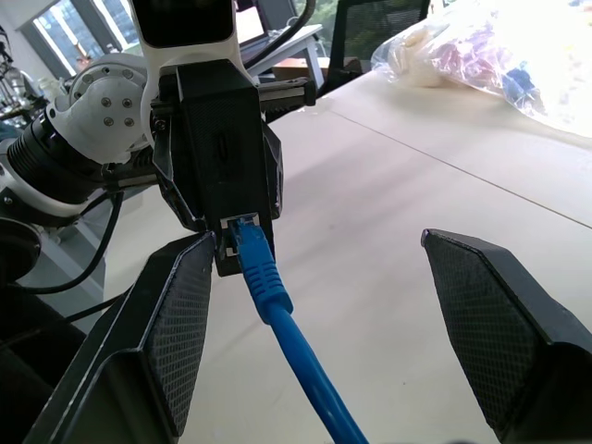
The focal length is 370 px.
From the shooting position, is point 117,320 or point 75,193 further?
point 75,193

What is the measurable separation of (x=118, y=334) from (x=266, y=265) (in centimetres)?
4.0

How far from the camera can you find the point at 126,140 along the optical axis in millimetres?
220

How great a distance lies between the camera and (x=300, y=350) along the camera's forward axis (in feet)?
0.24

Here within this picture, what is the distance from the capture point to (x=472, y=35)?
16.04 inches

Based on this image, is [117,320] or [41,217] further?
[41,217]

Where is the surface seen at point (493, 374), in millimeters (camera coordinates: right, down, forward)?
(39, 29, 69)

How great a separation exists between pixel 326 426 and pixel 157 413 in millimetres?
30

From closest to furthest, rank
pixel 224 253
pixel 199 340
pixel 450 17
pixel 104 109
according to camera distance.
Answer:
pixel 199 340 → pixel 224 253 → pixel 104 109 → pixel 450 17

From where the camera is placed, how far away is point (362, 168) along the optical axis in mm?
410

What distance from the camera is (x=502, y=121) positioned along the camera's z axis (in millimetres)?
390

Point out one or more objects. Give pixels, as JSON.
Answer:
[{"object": "blue Ethernet cable", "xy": [278, 319]}]

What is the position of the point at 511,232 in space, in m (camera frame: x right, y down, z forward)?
(0.162, 0.007, 0.267)

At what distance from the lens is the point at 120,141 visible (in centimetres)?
21.9

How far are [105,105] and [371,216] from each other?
22.8 cm

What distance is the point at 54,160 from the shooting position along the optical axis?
219 millimetres

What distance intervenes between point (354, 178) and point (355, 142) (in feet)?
0.27

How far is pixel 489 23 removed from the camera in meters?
0.39
